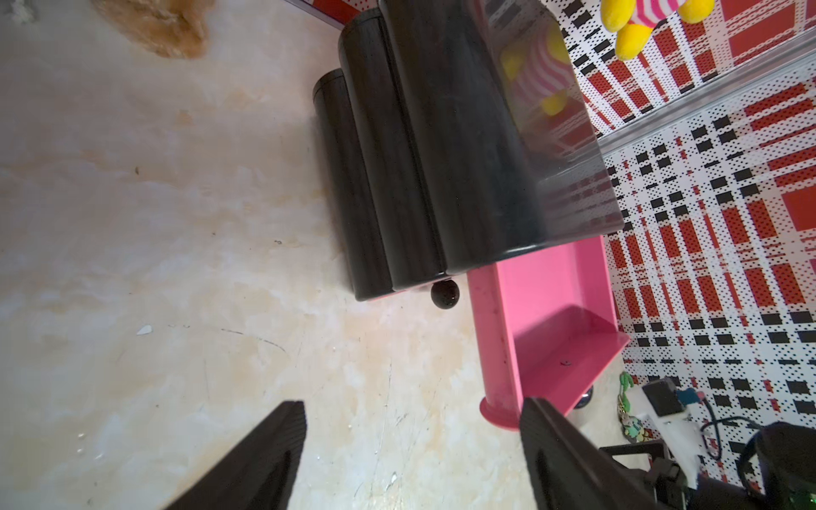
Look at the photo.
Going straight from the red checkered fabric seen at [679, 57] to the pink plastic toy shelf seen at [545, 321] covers 59 centimetres.
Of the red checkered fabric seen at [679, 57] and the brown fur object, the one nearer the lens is the brown fur object.
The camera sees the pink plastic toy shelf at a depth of 22 centimetres.
